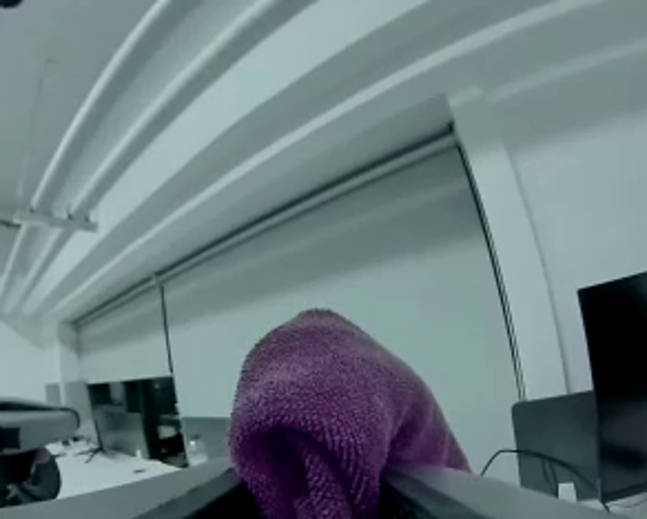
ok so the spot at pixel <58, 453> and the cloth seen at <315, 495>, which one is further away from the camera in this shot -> spot at pixel <58, 453>
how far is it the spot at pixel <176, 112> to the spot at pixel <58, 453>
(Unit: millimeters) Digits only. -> 2161
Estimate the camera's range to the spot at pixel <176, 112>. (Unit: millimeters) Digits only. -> 1000
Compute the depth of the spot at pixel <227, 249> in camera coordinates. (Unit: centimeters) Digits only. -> 157.9
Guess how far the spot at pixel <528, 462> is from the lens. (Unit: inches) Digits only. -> 23.1
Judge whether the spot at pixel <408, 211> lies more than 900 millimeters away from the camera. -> yes
